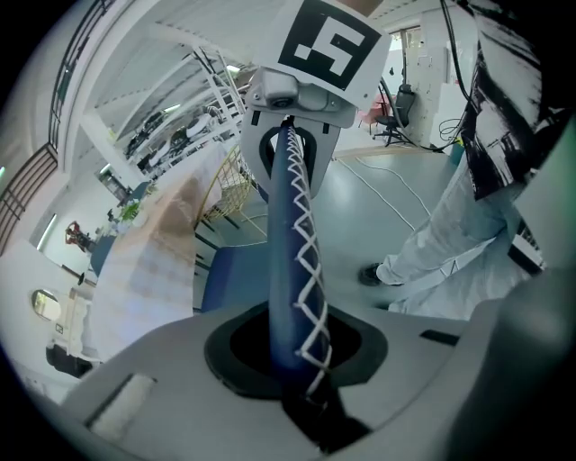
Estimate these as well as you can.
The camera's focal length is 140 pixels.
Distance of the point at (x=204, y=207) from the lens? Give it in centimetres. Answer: 65.8 cm
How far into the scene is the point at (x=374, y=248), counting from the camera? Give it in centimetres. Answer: 85.9 cm
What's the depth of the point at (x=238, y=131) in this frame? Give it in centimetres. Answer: 128.9 cm
